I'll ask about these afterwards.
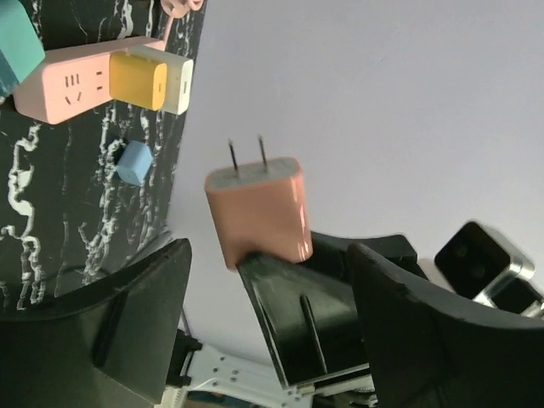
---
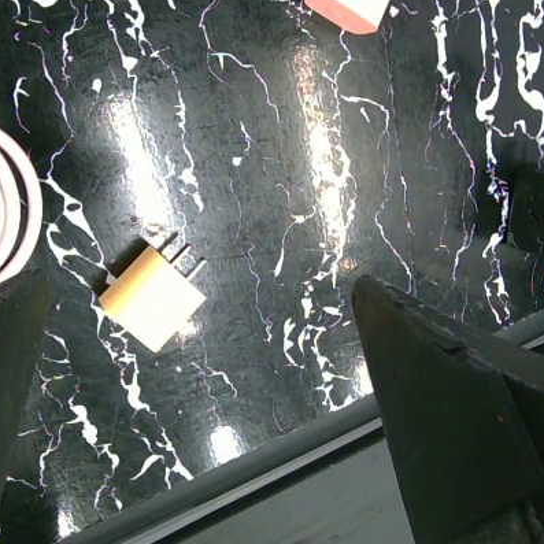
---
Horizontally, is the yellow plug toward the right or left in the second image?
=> left
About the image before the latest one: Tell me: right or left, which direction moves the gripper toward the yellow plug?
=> left
